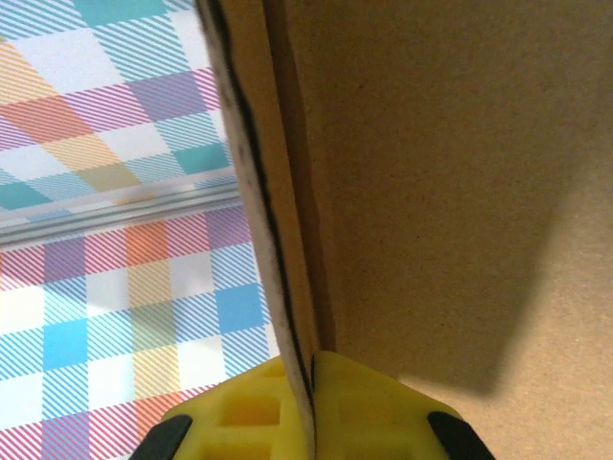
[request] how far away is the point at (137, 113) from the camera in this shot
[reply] About 55.3 centimetres
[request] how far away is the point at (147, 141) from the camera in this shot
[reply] About 61.8 centimetres
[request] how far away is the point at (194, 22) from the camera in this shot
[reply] About 43.2 centimetres
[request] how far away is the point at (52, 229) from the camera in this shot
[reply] About 79.6 centimetres
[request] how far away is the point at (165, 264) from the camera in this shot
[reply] About 78.2 centimetres
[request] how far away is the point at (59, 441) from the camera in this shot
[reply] About 68.6 centimetres
